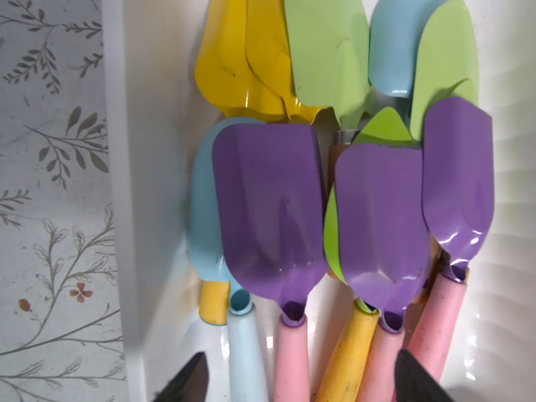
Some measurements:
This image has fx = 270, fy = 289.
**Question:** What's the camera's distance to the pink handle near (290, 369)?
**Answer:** Around 15 centimetres.

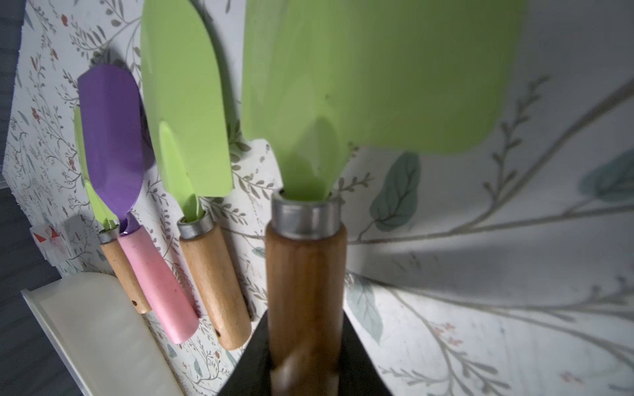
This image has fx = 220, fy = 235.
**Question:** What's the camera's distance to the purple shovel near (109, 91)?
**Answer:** Around 13 centimetres.

